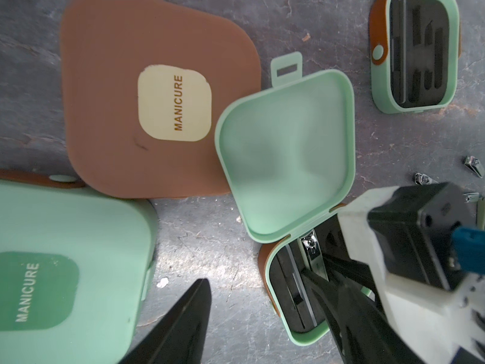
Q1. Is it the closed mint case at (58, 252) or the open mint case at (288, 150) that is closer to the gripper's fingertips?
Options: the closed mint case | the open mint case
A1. the open mint case

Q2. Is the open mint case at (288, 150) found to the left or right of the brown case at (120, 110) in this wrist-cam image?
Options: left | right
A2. right

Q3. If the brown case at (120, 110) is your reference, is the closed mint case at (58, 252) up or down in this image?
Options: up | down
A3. down

